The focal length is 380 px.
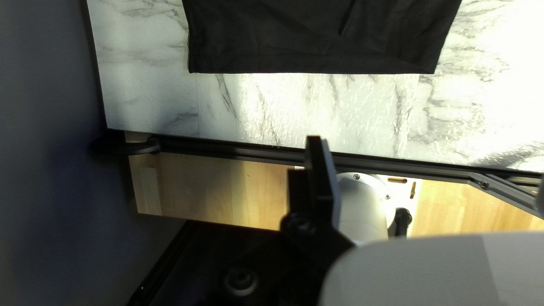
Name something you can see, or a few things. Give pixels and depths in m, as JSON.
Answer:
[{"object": "shirt", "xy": [315, 15], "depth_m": 0.491}]

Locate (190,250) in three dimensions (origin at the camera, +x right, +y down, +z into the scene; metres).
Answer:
(-0.200, 0.241, 0.944)

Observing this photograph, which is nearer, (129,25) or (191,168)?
(129,25)

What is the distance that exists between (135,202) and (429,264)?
2.458ft

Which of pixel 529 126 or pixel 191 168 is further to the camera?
pixel 191 168

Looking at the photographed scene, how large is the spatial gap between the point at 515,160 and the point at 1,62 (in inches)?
25.77

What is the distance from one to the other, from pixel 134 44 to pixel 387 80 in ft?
1.19

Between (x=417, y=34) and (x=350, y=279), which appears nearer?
(x=350, y=279)

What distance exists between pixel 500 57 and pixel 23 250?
0.65m

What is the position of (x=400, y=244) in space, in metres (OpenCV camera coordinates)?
(0.025, 0.018, 0.076)

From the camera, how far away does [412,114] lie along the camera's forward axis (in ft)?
1.71

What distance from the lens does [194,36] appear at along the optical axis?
52.6 cm

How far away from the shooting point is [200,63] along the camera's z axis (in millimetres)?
546

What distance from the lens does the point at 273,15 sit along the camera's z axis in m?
0.50

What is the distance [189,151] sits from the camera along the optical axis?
1.981ft

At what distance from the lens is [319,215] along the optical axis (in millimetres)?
106

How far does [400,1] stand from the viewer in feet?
1.52

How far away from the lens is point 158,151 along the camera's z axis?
607 millimetres
